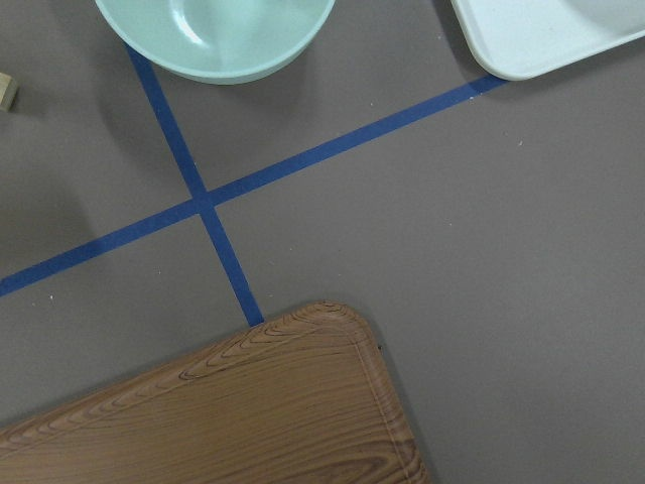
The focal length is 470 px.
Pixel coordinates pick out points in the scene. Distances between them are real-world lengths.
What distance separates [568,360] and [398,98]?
0.209 metres

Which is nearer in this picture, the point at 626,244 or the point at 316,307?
the point at 316,307

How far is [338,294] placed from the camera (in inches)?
11.89

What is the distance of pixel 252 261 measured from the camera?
29.8cm

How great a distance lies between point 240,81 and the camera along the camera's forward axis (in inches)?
10.32

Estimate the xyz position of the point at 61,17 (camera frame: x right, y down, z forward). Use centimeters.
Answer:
(-16.2, -14.1, 29.0)

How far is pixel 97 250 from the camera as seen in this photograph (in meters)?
0.290

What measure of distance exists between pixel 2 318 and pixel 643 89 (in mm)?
446

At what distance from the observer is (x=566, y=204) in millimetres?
316

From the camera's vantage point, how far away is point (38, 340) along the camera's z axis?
28.6cm

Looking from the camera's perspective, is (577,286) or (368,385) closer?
(368,385)

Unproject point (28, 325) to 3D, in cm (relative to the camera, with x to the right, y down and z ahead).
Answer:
(-18.0, 5.0, 28.6)

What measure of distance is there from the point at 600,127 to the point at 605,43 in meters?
0.056

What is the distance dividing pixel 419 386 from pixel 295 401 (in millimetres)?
82

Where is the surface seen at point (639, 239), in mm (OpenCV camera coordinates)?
(217, -3, 320)

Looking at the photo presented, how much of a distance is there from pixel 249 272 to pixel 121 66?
15.2 cm

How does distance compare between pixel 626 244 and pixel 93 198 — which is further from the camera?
pixel 626 244

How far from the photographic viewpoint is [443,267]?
308mm

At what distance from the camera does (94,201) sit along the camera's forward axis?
0.290 meters

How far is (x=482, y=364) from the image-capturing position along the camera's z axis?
30.9 centimetres

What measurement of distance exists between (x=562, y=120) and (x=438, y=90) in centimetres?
8.8
